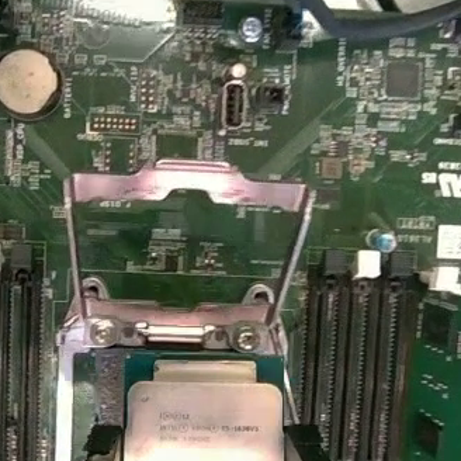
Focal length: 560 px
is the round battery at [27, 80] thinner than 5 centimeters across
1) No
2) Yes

2)

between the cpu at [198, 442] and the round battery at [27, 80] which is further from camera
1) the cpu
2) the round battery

2)

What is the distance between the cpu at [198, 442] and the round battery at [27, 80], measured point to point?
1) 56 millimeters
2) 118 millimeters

2)

